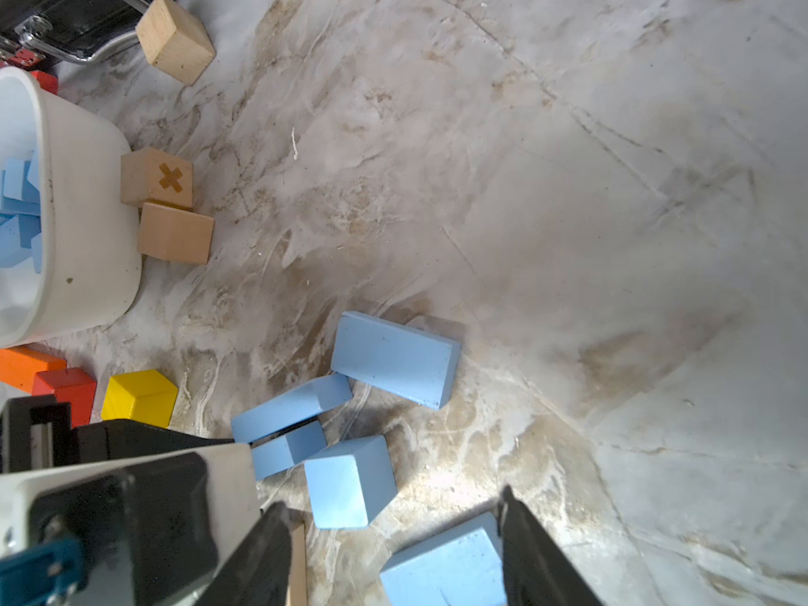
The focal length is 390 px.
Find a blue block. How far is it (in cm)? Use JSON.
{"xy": [403, 360], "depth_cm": 18.3}
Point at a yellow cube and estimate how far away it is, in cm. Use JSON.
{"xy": [142, 394], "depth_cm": 25.2}
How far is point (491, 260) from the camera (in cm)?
18.2
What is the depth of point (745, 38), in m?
0.144
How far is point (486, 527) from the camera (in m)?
0.169
